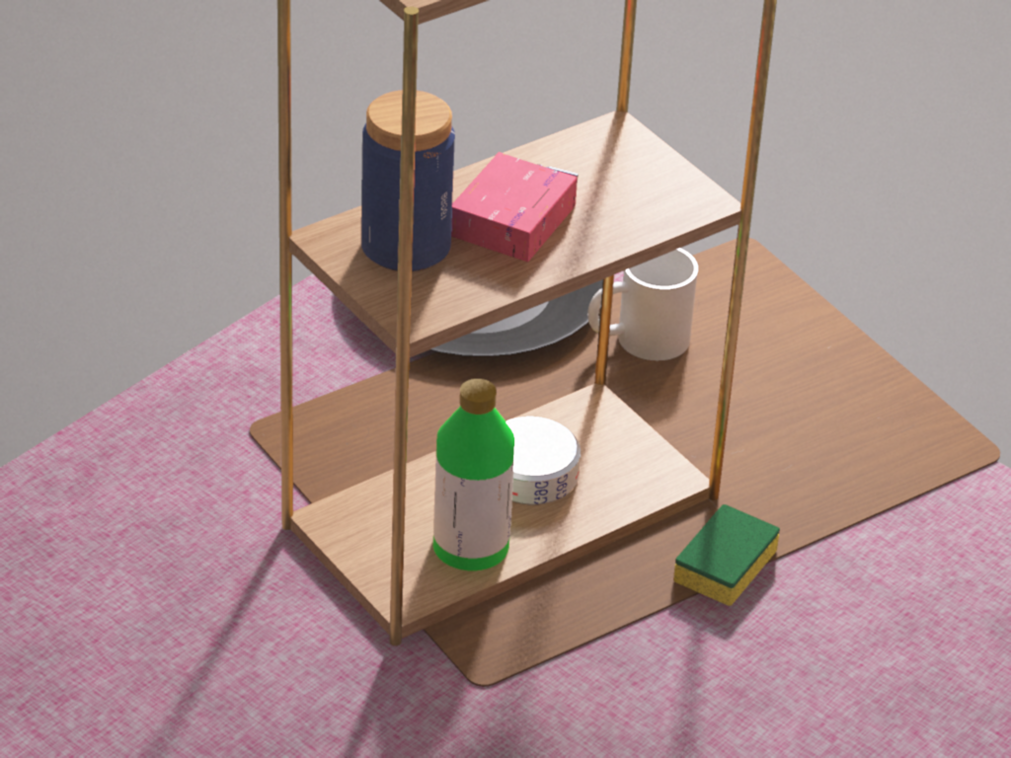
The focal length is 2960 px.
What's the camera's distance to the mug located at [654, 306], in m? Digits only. 2.72
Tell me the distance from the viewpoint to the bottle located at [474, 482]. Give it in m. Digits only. 2.44
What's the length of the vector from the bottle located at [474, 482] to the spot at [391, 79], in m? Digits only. 1.90
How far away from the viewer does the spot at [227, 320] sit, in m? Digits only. 3.82
